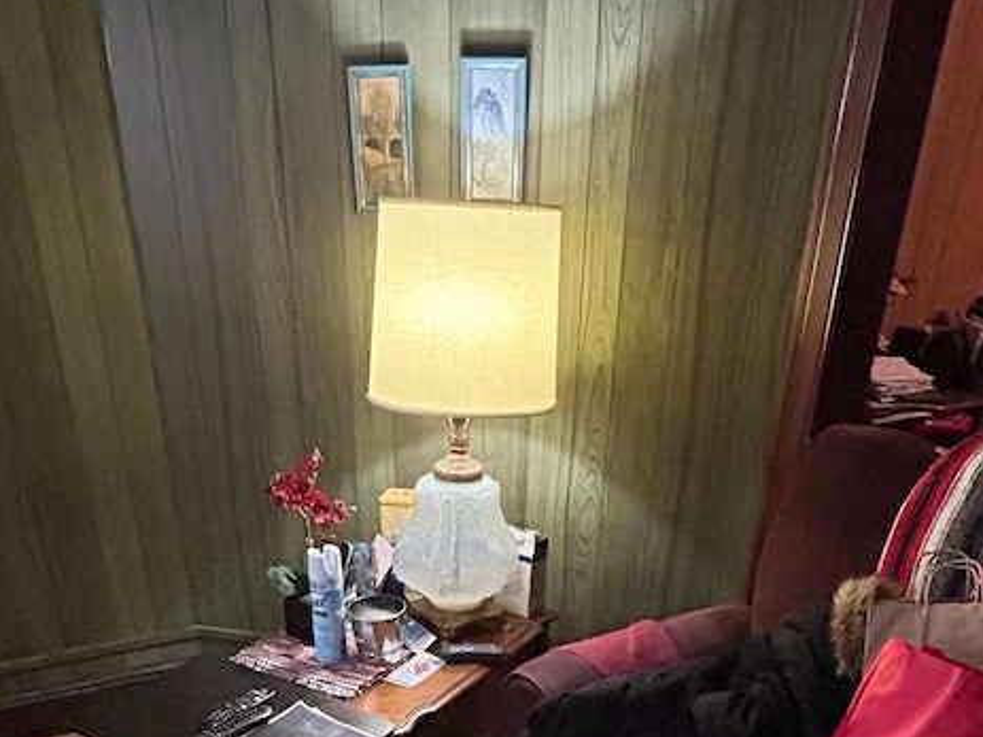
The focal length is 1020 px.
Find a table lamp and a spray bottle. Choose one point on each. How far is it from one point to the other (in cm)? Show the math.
Table lamp: pixel (461, 376), depth ≈ 166.1 cm
Spray bottle: pixel (328, 604), depth ≈ 173.5 cm
Difference in the image plane ≈ 45.1 cm
Depth difference = 173.5 − 166.1 = 7.4 cm
Total distance = √(difference in the image plane² + depth difference²) = √(45.1² + 7.4²) = 45.7 cm
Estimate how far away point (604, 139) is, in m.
1.850
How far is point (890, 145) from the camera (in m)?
1.699
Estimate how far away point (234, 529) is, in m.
2.201
